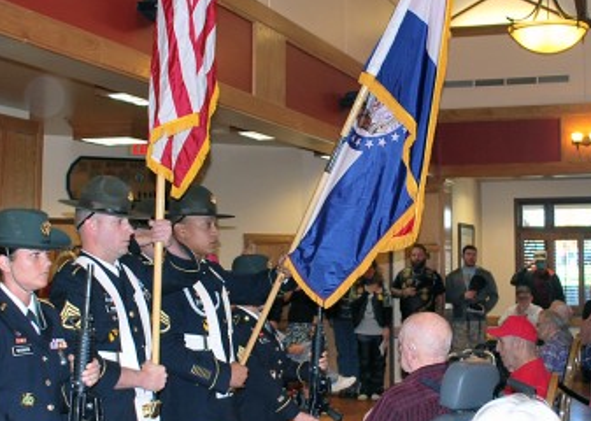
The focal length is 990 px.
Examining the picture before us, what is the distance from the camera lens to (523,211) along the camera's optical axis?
18.3m

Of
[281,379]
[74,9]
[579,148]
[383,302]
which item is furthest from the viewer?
[579,148]

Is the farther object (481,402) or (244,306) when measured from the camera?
(244,306)

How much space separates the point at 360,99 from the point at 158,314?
1086 mm

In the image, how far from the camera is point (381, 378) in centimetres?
1111

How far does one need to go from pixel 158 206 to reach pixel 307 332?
289 inches

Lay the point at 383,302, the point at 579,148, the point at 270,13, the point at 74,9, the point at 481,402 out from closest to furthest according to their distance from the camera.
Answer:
the point at 481,402
the point at 74,9
the point at 270,13
the point at 383,302
the point at 579,148

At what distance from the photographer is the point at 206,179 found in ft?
36.5

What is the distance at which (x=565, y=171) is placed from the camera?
13827 mm

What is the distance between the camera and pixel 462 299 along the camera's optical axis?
11846 millimetres

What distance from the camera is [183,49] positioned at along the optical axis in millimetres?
3679

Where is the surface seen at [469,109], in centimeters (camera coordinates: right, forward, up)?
(247, 1401, 143)

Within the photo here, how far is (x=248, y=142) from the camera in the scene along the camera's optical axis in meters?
10.7

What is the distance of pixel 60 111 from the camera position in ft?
25.7

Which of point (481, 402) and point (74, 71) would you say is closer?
point (481, 402)

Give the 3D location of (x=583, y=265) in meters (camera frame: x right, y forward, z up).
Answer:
(5.23, 17.88, -1.01)

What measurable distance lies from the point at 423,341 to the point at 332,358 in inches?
335

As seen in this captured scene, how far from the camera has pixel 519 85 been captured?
45.4ft

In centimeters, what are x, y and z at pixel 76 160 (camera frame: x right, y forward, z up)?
(-195, 890, 45)

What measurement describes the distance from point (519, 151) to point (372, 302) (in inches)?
163

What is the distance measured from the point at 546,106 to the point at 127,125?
7415 millimetres

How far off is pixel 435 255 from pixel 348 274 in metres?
9.89

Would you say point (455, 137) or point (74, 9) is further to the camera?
point (455, 137)
